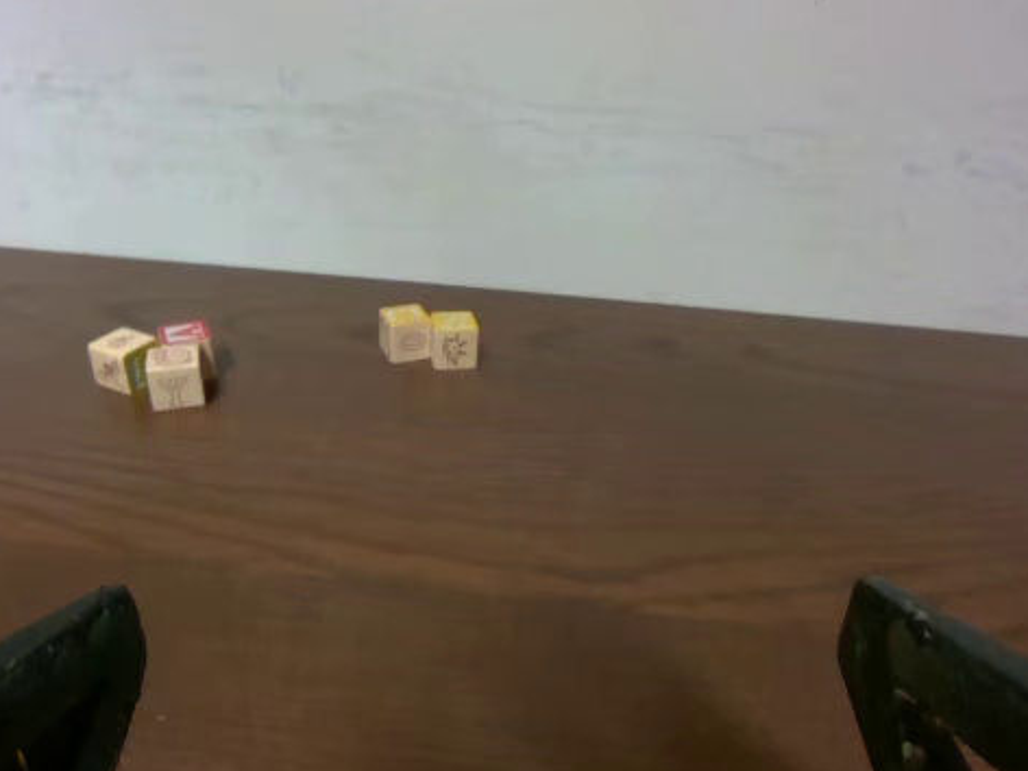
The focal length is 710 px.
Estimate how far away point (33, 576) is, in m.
0.313
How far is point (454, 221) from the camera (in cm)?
57.6
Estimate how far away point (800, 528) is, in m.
0.365
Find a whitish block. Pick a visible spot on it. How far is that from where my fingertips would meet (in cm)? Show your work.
Where the fingertips would meet: at (475, 644), depth ≈ 9.5 cm
Whitish block: at (170, 362), depth ≈ 41.6 cm
Forward = object depth - fingertip depth = 41.6 - 9.5 = 32.1 cm
Right of the fingertips ≈ -18.0 cm
Down from the fingertips ≈ -4.8 cm
Straight-line distance = √(forward² + right² + down²) = √(32.1² + (-18.0)² + (-4.8)²) = 37.1 cm
